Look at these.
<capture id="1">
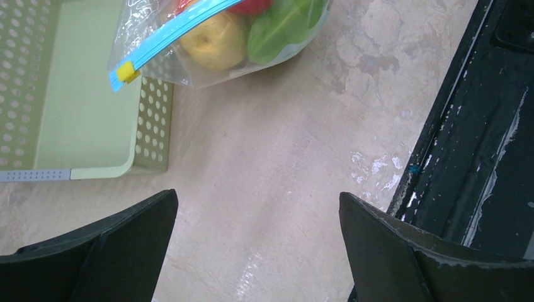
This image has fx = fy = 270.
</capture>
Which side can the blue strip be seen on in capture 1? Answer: left
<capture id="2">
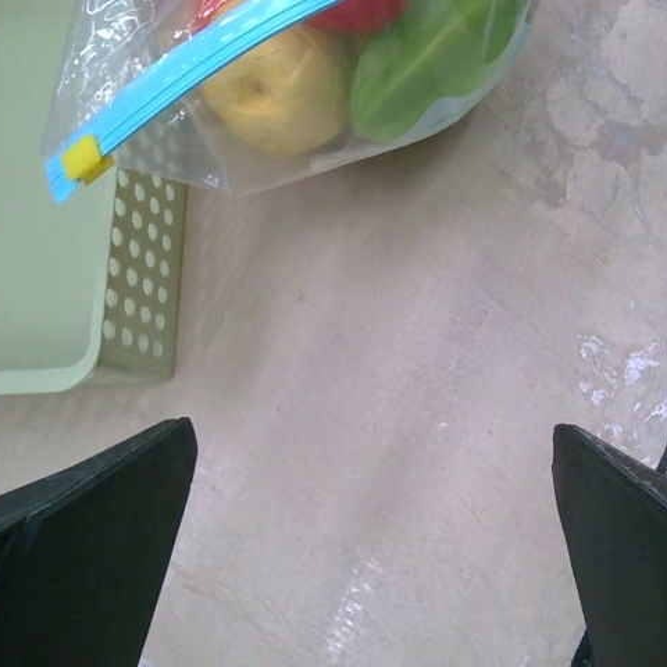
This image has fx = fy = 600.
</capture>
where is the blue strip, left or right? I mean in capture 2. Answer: left
